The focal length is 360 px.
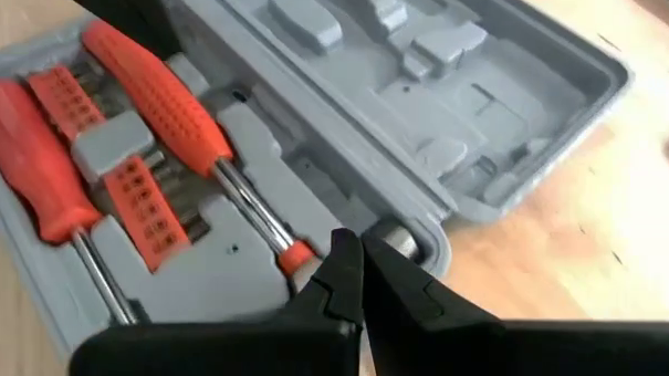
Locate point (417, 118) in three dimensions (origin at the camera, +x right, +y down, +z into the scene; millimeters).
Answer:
(39, -33, 170)

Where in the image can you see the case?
[495, 134]

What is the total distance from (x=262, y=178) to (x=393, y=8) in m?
0.130

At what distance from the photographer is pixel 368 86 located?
181mm

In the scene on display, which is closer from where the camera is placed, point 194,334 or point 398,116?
point 194,334

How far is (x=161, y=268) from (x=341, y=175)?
0.249 feet

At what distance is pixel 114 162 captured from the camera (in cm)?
14.8

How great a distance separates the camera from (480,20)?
0.200m

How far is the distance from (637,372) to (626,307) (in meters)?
0.141

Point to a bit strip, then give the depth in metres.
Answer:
(142, 211), 0.140 metres

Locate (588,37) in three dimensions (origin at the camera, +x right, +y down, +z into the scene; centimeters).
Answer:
(15.3, -9.1, 21.5)

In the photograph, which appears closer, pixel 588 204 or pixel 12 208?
pixel 12 208

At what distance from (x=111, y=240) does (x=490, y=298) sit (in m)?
0.149

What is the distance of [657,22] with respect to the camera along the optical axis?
222 mm

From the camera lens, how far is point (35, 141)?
0.488 ft

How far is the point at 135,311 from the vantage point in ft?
0.406

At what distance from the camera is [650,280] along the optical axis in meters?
0.149

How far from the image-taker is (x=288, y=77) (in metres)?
0.160

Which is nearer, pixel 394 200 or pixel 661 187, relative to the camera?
pixel 394 200
